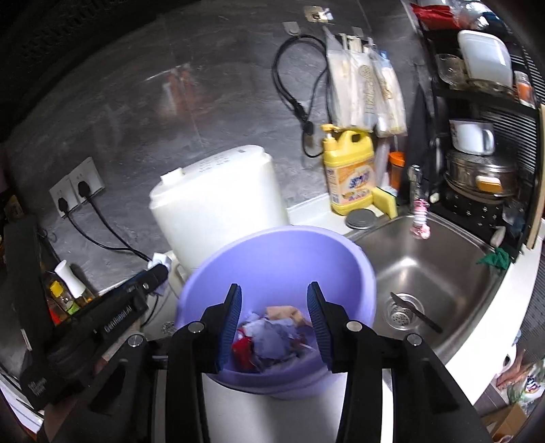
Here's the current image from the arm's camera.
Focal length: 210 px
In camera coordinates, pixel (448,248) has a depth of 39.6 cm.
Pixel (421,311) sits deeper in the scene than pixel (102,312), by 32.4 cm.
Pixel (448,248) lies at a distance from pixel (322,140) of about 44.2 cm.
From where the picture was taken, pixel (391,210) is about 47.2 cm away.
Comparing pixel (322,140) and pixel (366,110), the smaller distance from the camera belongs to pixel (366,110).
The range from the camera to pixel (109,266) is 45.4 cm.
